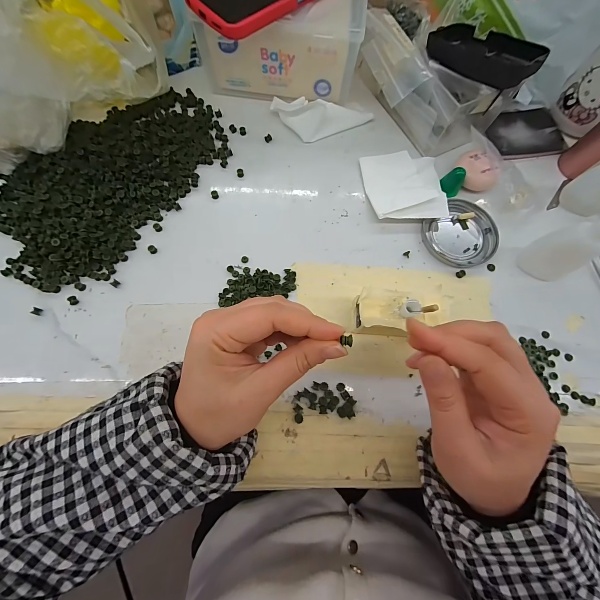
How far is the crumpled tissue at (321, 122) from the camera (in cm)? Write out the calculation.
Edge pixels: (270, 104), (373, 119)
Real span ~ 12.2 cm
Apparent span = sqrt((373 - 270)**2 + (119 - 104)**2) = 104 px
Focal length ~ 290 px
Depth = focal length * real span / apparent span = 290 * 12.2 / 104 = 34.0 cm
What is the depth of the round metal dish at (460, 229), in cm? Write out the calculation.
Edge pixels: (421, 233), (499, 233)
Real span ~ 8.4 cm
Apparent span = 499 - 421 = 78 px
Depth = focal length * real span / apparent span = 290 * 8.4 / 78 = 31.2 cm
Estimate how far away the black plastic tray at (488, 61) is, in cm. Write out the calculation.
Edge pixels: (427, 37), (537, 71)
Real span ~ 11.6 cm
Apparent span = sqrt((537 - 427)**2 + (71 - 37)**2) = 115 px
Depth = focal length * real span / apparent span = 290 * 11.6 / 115 = 29.3 cm
